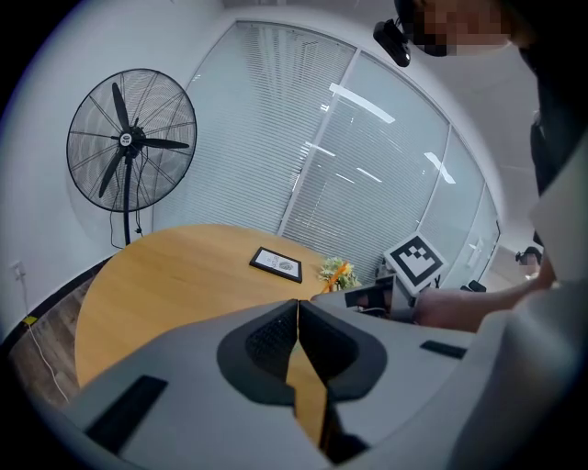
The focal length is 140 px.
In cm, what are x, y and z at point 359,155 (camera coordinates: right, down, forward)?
(43.5, -53.2, 82.2)

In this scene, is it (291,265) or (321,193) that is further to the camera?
(321,193)

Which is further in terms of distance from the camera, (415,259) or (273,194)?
(273,194)

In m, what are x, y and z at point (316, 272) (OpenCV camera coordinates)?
(0.097, 0.180, 0.627)

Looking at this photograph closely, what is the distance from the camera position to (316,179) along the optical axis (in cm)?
86.5

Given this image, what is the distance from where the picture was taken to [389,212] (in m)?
0.948

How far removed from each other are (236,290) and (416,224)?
1402 millimetres

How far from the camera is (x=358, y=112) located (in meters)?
0.726

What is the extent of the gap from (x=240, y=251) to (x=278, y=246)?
23.3 centimetres

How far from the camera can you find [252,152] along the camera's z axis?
31.16 inches

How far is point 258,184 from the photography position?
0.856 m

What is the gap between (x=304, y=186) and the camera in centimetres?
87.6

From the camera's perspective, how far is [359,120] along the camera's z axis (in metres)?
0.746

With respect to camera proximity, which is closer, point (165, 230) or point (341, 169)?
point (165, 230)

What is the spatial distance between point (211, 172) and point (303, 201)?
656 millimetres

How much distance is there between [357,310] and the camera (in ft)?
0.509

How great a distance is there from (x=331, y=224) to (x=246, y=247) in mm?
608
